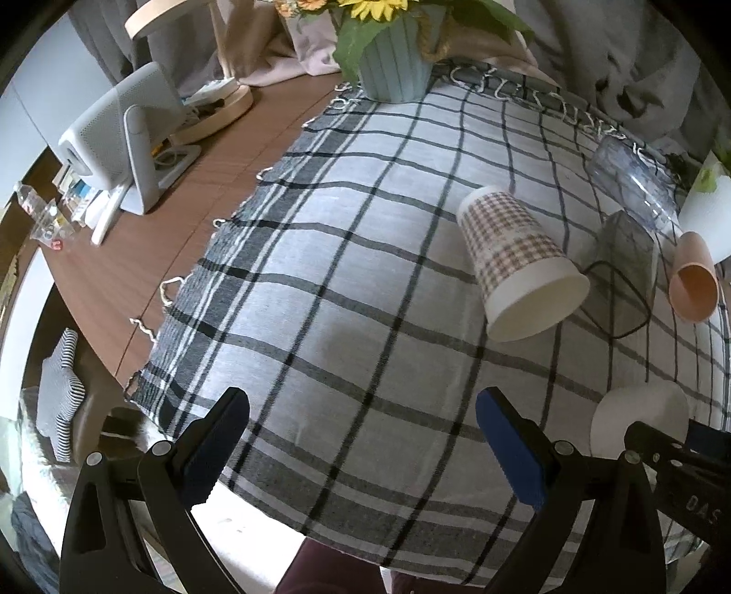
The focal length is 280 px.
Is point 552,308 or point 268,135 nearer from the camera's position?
point 552,308

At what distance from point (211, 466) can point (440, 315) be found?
0.163 metres

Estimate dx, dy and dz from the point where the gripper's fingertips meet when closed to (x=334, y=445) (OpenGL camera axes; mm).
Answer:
(-17, -50, -31)

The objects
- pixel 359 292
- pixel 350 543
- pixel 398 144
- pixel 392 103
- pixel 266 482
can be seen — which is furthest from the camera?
pixel 392 103

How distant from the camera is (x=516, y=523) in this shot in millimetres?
125

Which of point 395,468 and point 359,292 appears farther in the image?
point 359,292

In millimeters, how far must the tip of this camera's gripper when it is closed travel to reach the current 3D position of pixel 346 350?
57

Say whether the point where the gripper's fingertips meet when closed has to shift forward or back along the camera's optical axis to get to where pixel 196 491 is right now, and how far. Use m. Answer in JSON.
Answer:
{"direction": "back", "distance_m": 0.072}

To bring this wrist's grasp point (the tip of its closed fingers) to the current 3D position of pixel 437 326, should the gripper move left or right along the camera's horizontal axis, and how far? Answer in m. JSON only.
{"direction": "right", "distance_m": 0.051}

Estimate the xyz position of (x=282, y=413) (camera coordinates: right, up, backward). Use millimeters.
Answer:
(-53, -68, -172)

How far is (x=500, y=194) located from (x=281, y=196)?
196 mm

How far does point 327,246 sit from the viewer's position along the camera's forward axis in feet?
0.723

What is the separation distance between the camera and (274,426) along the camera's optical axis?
0.554 feet

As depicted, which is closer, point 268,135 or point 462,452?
point 462,452

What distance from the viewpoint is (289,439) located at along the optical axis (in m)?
0.165

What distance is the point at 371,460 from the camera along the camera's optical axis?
0.156 metres

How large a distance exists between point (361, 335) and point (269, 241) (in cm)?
11.8

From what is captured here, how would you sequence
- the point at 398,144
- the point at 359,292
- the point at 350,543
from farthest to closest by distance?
the point at 398,144, the point at 359,292, the point at 350,543

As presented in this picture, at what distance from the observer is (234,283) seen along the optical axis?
0.216 meters

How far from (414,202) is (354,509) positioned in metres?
0.241

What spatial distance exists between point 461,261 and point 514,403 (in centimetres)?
11.2

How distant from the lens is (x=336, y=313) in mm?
197

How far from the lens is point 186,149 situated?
330 millimetres

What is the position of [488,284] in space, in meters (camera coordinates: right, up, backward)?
(0.072, 0.015, -0.150)

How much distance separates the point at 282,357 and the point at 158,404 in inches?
4.86

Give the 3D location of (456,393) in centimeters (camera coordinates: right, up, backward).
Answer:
(6.0, -5.3, -16.7)

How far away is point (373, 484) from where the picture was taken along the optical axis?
0.149m
